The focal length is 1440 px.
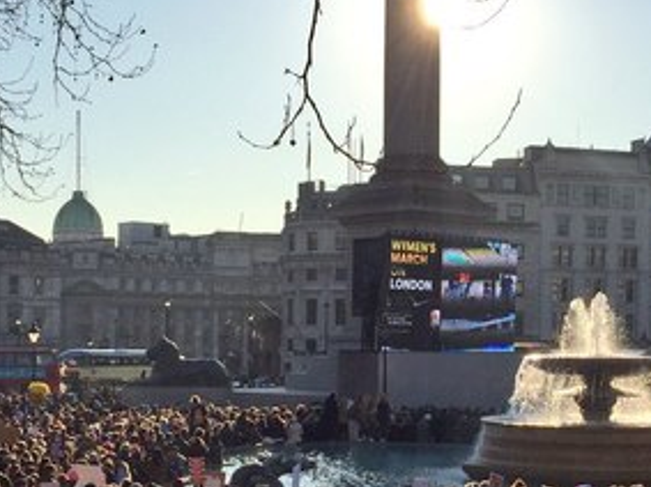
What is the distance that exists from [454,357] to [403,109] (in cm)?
811

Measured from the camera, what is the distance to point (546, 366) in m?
30.4

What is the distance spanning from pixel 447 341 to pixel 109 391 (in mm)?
12163

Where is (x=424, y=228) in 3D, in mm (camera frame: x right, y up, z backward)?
(3258, 483, -47501)

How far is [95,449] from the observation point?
25932 millimetres

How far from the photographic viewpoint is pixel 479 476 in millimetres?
28262

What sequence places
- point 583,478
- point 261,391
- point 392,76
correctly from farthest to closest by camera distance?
point 261,391 > point 392,76 > point 583,478

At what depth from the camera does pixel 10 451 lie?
80.6ft

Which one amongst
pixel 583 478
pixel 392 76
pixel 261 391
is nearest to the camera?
pixel 583 478

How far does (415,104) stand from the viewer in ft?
152

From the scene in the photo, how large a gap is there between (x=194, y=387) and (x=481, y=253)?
11.8 metres

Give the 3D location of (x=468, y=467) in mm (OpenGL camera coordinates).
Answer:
(2886, -4538, -28933)

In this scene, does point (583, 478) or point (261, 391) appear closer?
point (583, 478)

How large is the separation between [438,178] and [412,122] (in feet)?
7.01

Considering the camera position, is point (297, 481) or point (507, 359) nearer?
point (297, 481)

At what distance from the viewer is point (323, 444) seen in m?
38.9

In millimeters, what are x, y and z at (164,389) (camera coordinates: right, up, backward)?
(-5856, -5333, -52705)

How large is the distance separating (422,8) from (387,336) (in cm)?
3914

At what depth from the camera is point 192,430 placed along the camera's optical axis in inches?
1326

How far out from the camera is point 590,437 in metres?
27.1

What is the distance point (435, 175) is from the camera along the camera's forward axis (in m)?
47.3

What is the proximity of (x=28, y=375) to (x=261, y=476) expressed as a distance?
41.8m

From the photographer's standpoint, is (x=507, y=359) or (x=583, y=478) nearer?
(x=583, y=478)
